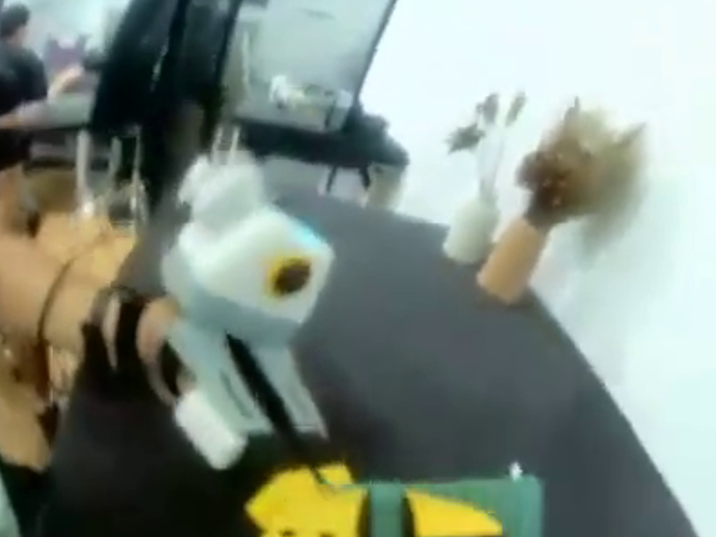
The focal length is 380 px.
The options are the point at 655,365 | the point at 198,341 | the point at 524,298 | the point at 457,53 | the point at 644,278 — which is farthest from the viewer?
the point at 457,53

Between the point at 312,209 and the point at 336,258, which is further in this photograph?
the point at 312,209

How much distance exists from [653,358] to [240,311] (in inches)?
21.41

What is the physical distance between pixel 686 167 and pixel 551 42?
1.623 ft

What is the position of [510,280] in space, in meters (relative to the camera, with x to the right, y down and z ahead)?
(0.245, 0.016, 0.581)

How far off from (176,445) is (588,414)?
1.587 feet

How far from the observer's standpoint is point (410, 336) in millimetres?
452

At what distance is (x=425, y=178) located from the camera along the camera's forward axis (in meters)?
1.25

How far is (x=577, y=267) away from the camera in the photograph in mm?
594

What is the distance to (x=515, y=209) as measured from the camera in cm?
78.5

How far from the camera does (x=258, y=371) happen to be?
19.4 centimetres

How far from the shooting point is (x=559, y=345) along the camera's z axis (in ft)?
1.79

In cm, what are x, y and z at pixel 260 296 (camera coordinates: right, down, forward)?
(-4.7, 1.3, 17.7)

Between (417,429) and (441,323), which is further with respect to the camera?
(441,323)

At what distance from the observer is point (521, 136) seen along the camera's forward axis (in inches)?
31.25

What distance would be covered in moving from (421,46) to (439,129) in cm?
59.3

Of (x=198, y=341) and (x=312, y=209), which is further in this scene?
(x=312, y=209)

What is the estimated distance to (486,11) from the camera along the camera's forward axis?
0.99 meters

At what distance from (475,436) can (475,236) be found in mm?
407

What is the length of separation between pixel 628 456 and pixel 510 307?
0.31 m

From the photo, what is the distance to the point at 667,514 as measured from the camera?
0.28m

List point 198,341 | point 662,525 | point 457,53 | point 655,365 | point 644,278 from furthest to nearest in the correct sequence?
point 457,53, point 644,278, point 655,365, point 662,525, point 198,341

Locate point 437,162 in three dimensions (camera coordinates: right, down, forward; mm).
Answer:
(251, -347, 1179)
